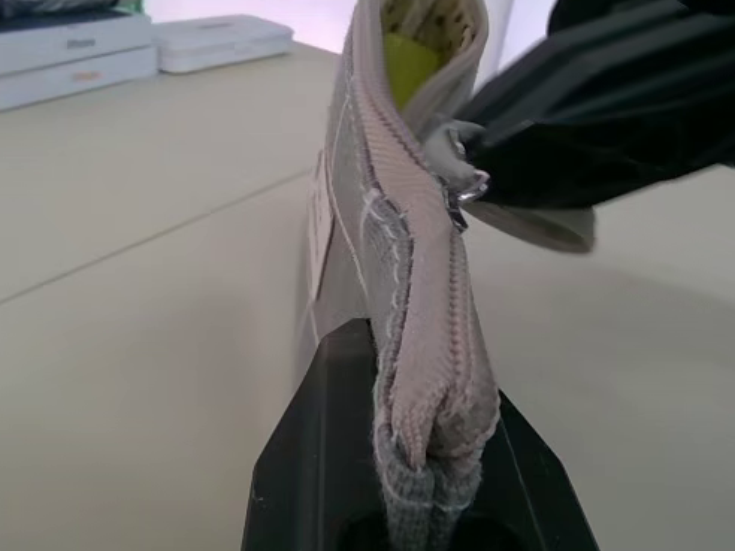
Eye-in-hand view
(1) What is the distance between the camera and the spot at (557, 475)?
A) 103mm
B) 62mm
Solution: B
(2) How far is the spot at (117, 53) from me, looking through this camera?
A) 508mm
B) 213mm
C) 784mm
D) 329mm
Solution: A
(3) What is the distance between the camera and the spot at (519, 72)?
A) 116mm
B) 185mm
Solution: A
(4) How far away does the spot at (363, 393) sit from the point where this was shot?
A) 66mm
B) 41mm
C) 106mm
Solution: A
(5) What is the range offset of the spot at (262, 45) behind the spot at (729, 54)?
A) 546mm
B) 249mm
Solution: A
